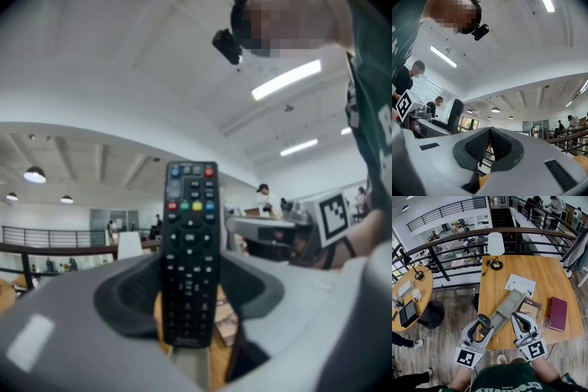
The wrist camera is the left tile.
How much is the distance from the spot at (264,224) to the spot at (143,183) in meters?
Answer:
6.62
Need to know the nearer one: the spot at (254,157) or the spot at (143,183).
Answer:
spot at (254,157)
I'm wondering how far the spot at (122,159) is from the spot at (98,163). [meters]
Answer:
1.00
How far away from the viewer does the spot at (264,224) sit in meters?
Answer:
0.13
